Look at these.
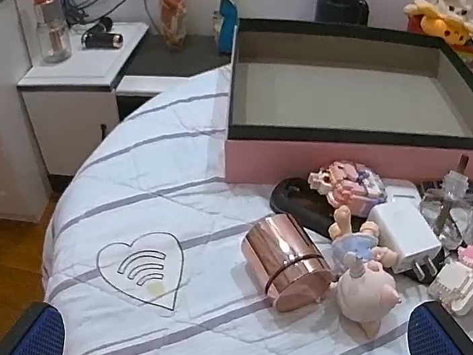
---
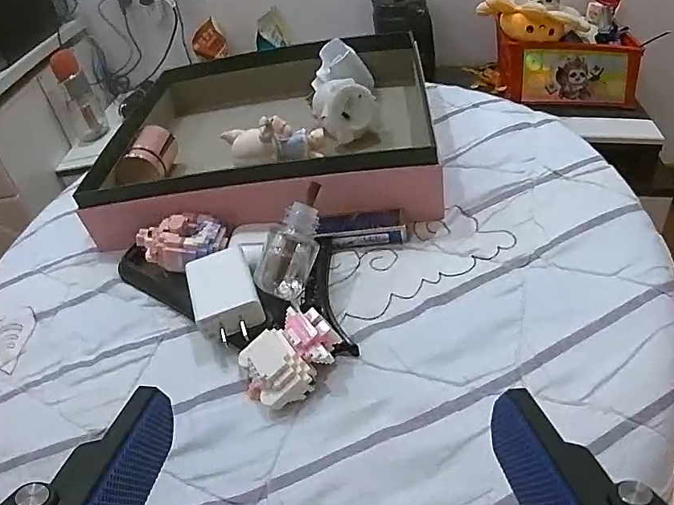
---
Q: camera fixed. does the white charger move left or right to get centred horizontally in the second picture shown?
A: right
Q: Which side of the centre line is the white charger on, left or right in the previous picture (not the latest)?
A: right
